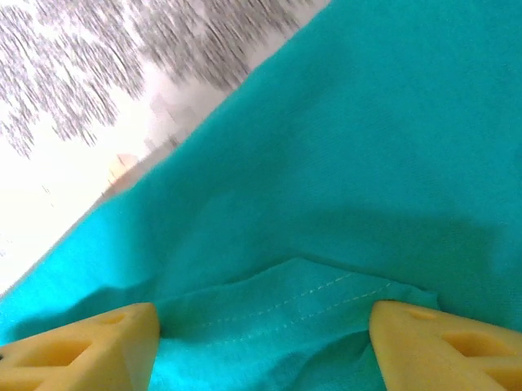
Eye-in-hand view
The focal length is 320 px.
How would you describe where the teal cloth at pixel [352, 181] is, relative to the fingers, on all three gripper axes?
2.5cm to the right / 3.7cm up / 1.5cm forward

